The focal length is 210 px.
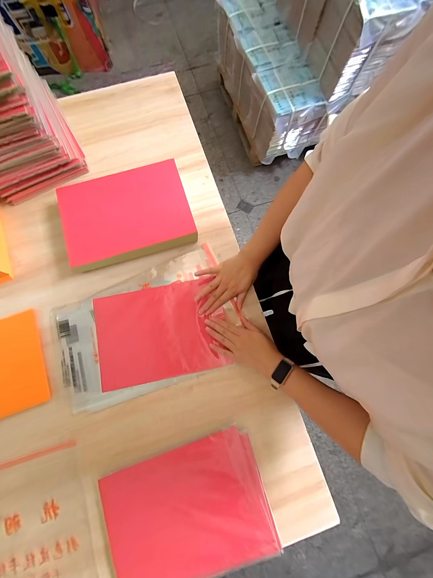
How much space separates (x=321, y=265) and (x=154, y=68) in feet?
8.161

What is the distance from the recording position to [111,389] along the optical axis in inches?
17.94

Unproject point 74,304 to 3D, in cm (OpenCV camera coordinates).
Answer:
(-34.0, 3.6, 49.7)

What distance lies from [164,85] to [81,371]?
79.7 cm

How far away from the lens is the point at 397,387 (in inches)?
7.65

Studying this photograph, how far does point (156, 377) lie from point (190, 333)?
119 millimetres

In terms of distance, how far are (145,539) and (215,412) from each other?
238 millimetres

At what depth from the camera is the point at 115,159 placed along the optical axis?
1.836 ft

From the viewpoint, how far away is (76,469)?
43.2cm

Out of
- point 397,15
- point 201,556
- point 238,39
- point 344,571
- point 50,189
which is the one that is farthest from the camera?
point 238,39

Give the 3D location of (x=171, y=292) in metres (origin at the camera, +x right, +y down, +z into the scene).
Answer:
(-0.107, 0.009, 0.494)

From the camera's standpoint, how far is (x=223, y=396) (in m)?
0.461

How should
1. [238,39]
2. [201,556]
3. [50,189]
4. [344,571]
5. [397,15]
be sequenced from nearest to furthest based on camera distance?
[201,556]
[50,189]
[397,15]
[344,571]
[238,39]

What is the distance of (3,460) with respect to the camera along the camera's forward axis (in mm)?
437

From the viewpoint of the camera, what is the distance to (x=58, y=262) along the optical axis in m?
0.515

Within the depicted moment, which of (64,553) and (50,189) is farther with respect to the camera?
(50,189)

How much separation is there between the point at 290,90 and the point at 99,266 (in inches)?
54.00

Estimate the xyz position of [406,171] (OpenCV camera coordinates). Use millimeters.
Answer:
(161, -99, 175)

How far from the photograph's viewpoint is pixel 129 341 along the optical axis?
1.564 ft

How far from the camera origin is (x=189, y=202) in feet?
1.779

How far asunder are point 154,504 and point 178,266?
1.604 feet

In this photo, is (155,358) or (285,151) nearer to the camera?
(155,358)

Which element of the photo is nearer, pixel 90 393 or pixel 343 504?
pixel 90 393
